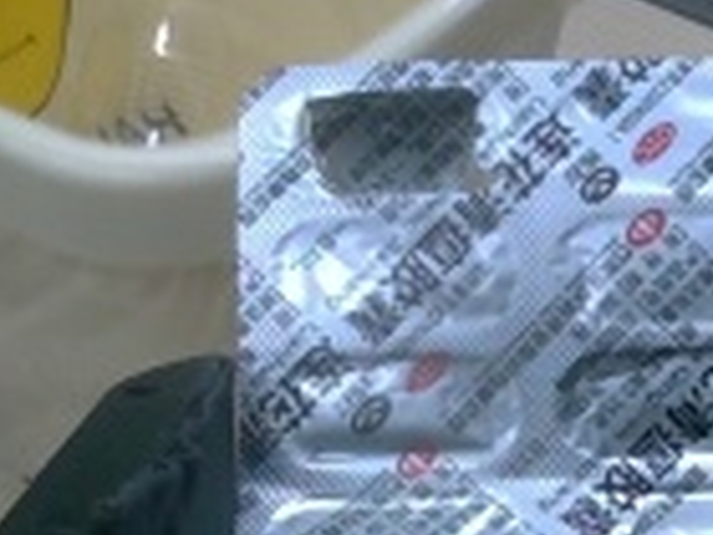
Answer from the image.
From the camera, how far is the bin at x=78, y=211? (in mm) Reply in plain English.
The distance from the camera to the bin at x=78, y=211 is 161 millimeters.
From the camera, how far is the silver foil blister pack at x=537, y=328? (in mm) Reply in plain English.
The distance from the camera to the silver foil blister pack at x=537, y=328 is 87 millimeters.
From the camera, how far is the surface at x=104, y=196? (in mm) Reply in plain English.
The distance from the camera to the surface at x=104, y=196 is 159 millimeters.
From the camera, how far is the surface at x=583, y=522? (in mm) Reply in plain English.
The distance from the camera to the surface at x=583, y=522 is 81 millimeters.
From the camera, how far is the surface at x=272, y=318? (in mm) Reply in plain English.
The distance from the camera to the surface at x=272, y=318 is 90 millimeters.
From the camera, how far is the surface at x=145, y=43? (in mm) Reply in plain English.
The distance from the camera to the surface at x=145, y=43 is 350 millimeters.
